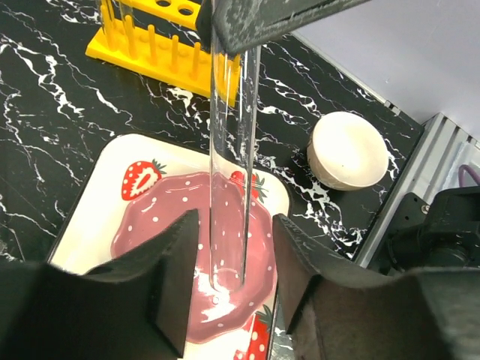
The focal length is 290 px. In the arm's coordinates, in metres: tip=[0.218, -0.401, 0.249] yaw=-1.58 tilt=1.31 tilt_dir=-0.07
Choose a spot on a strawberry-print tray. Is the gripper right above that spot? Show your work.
Strawberry-print tray: at (136, 164)
Where the gripper would land: (195, 277)
Error right in the image: about -0.089 m
Error up in the image: about 0.139 m
Image right, in the arm's axes = (cos(yaw), sin(yaw)) = (cos(-1.58), sin(-1.58)) = (-0.009, -1.000)
Image up, in the arm's axes = (-sin(yaw), cos(yaw)) = (1.000, -0.009)
Move = error right * image right + error up * image up = -0.089 * (-0.009, -1.000) + 0.139 * (1.000, -0.009) = (0.140, 0.088) m
Goal = tip + move = (0.218, -0.401) + (0.140, 0.088) = (0.358, -0.313) m
Length of the move = sqrt(0.140^2 + 0.088^2) = 0.165 m
Lined up (within 0.02 m)? 0.165 >= 0.02, so no
